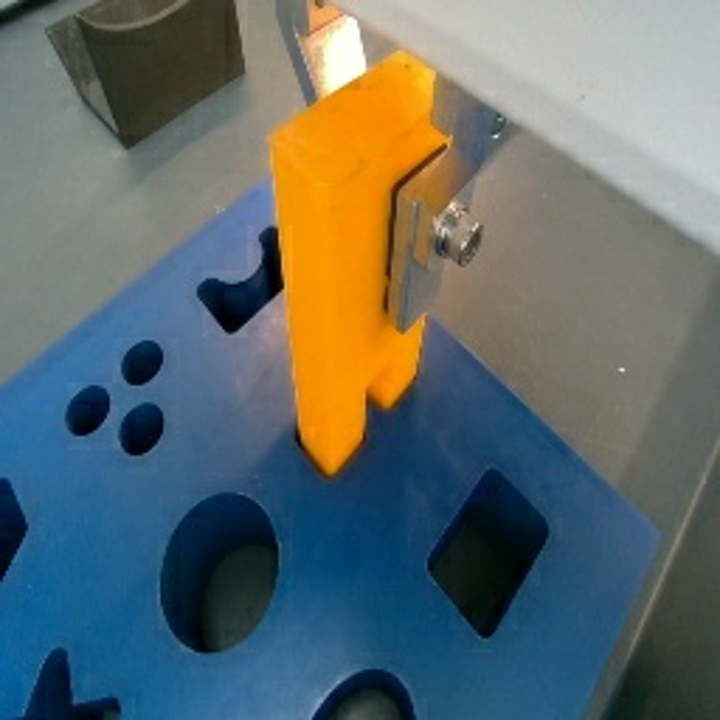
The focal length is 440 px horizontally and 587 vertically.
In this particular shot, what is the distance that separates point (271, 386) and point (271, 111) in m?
0.24

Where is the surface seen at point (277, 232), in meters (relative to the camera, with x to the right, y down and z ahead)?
(-0.041, -0.054, 0.241)

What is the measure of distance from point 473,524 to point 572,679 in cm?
7.2

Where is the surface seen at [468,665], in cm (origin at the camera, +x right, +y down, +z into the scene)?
(3.9, 7.6, 14.7)

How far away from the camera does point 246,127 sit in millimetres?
357

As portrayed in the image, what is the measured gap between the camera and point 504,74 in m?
0.07

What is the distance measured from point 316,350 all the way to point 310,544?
61mm

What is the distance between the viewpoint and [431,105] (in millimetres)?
109

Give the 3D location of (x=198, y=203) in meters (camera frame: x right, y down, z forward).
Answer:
(-0.112, -0.087, 0.320)

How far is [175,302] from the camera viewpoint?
216 millimetres

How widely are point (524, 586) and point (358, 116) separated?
0.432ft

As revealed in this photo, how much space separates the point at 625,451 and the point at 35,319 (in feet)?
1.16

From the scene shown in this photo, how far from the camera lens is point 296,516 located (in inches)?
6.71

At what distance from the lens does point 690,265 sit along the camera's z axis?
0.29 metres

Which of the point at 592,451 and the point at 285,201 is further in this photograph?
the point at 592,451

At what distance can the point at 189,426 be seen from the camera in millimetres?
188

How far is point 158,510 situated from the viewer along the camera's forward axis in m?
0.17

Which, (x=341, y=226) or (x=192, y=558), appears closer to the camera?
(x=341, y=226)

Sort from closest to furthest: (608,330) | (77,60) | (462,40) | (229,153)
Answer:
(462,40) < (608,330) < (229,153) < (77,60)

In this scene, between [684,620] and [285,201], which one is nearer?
[285,201]

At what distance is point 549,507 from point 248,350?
0.449 ft

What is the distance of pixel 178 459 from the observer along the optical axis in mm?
181

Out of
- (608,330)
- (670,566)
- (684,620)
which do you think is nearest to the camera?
(684,620)
